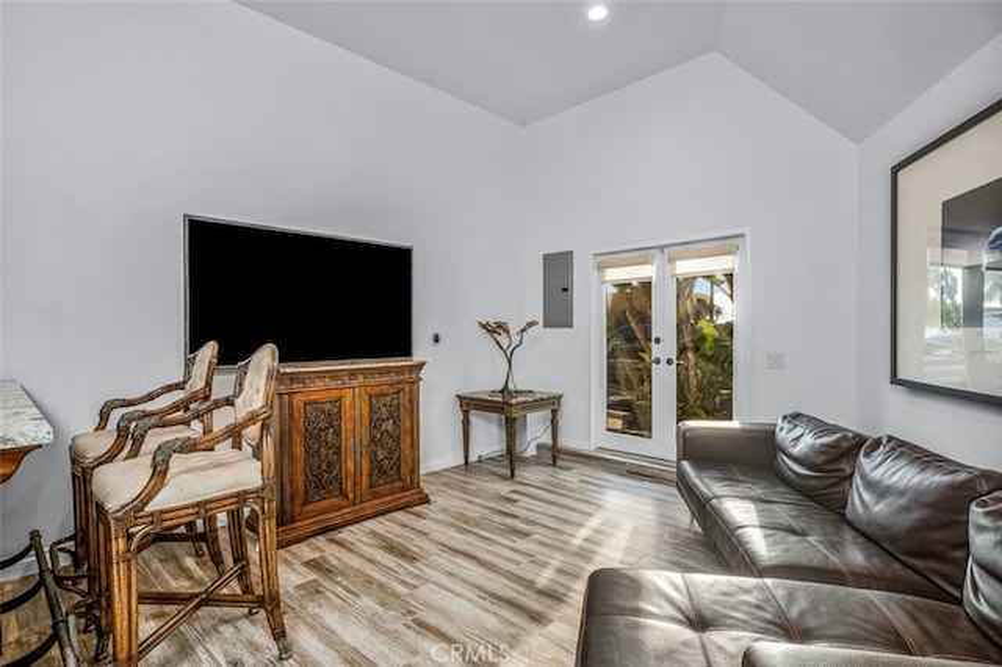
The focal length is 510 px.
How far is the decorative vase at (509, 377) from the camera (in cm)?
459.8
